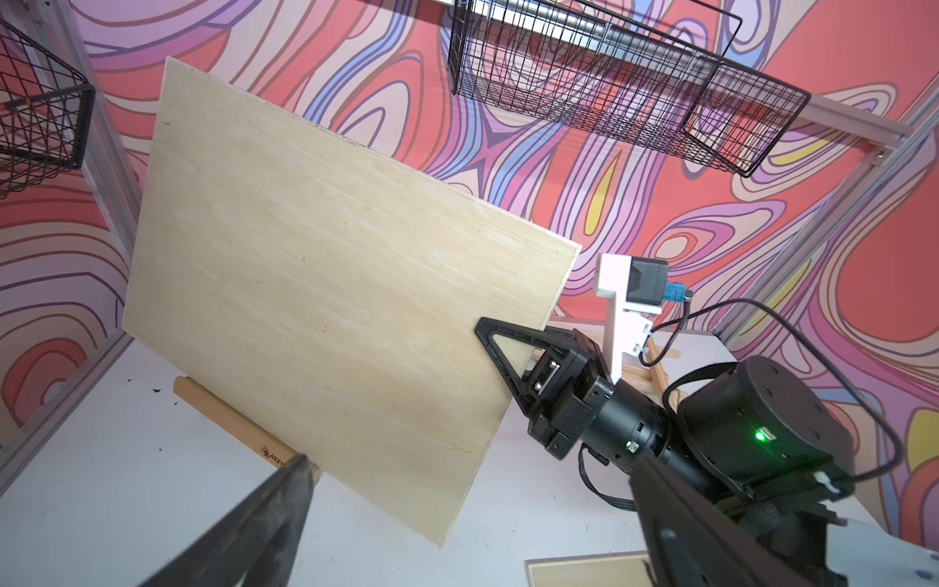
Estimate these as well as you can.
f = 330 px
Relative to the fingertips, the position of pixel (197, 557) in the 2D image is lower.
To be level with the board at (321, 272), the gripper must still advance 20.2 cm.
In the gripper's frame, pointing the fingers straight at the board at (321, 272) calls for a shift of 13.3 cm left and 3.0 cm down.
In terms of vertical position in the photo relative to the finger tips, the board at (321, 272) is further up.
